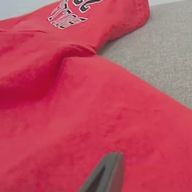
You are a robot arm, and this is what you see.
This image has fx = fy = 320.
- Looking at this photo, what's the depth of the surface at (124, 143), in inches? Tell me briefly.
- It's 6.9 in away.
- How far is it from the surface at (128, 12) over to the surface at (25, 137), in inches? Tell me briefly.
- About 7.5 in.
- As seen in the photo, which lies farther from the camera: the surface at (149, 62) or the surface at (97, 82)? Tell me briefly.
- My answer is the surface at (149, 62).
